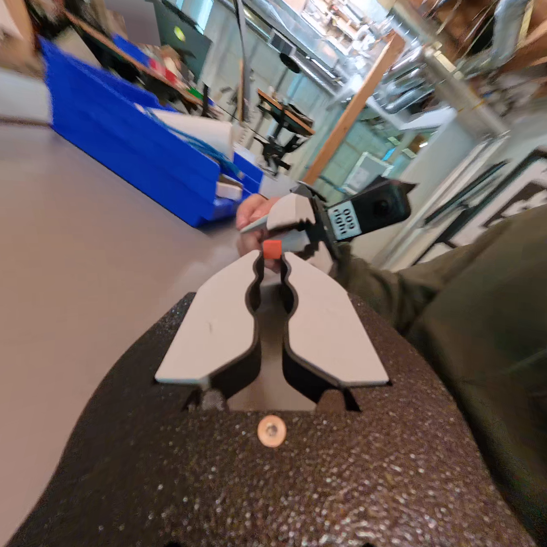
Length of the straight line joining pixel [323, 248] and the timber post at [352, 106], in centimetres? Around 422.4 cm.
Length of the straight line joining the olive-green sleeve at [458, 310] and the small orange-red cube at [272, 249], in centimetres? Around 31.3 cm.
Length of the straight line joining pixel [479, 155] and pixel [287, 361], in centimetres? Around 457.4 cm.
Length of the straight line joining pixel [257, 269] and pixel [63, 131], in centimetres? Around 43.7 cm.
Length of the straight line joining pixel [289, 7] and pixel [301, 0], in centimetres? Around 21.7 cm.
What is the depth value of the timber post at [352, 106], in centimetres? Around 344.3 cm.
